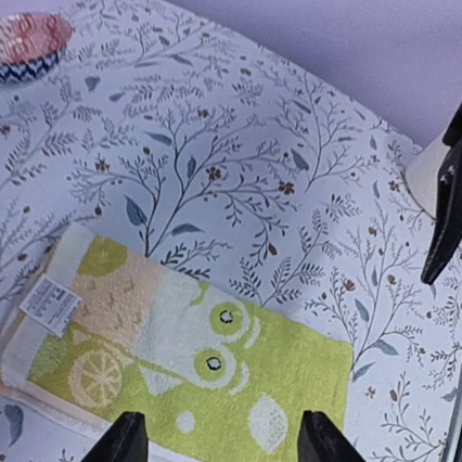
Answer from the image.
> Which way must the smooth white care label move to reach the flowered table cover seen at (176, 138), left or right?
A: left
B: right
B: right
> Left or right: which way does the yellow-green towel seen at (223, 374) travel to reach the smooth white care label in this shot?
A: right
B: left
B: left
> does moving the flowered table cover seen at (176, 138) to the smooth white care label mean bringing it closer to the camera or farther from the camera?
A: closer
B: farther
A: closer
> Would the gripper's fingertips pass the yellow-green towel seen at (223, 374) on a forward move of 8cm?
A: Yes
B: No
B: No
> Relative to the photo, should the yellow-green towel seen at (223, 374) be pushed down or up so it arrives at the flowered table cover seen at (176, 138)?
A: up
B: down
A: up
